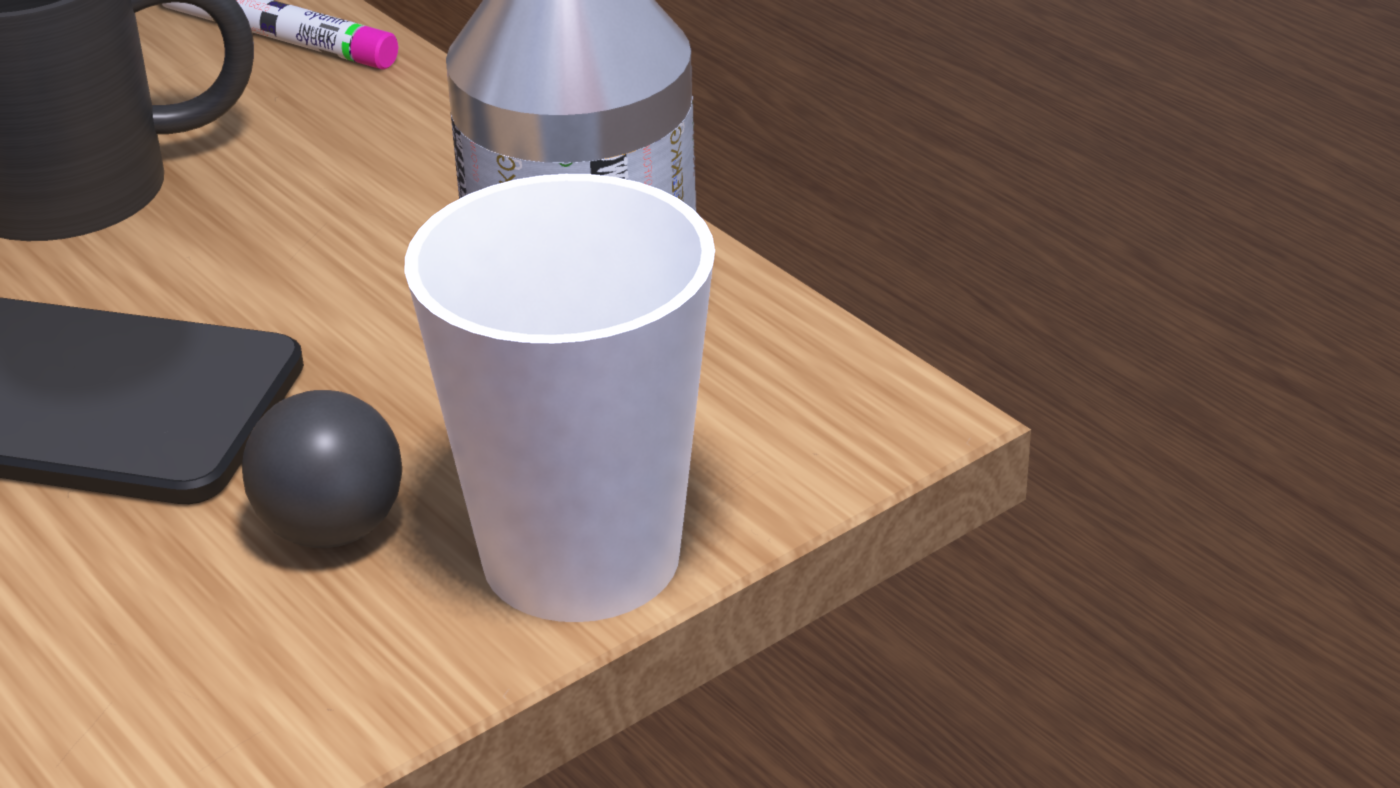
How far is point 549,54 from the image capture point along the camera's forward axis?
2.026 ft

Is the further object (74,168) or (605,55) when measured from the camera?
(74,168)

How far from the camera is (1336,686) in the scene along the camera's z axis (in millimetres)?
1774

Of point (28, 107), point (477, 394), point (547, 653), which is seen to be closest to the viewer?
point (477, 394)

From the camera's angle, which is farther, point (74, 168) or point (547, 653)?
point (74, 168)

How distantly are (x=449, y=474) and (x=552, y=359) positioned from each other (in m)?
0.125

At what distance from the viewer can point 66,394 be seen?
68.2cm

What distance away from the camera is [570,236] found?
0.609m

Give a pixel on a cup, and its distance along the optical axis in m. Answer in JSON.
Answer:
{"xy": [569, 405], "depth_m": 0.556}

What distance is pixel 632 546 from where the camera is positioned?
1.955ft

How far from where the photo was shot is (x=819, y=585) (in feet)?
2.109

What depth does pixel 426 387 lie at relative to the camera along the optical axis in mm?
695

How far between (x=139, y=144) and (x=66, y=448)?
14.8cm

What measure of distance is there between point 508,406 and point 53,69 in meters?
0.257

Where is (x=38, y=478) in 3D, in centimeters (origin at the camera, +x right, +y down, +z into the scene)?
(-18.7, 2.4, 65.9)

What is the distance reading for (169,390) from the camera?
0.683m

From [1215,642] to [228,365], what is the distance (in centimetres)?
126.5

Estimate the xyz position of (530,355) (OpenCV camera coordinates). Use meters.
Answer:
(-0.040, -0.009, 0.545)
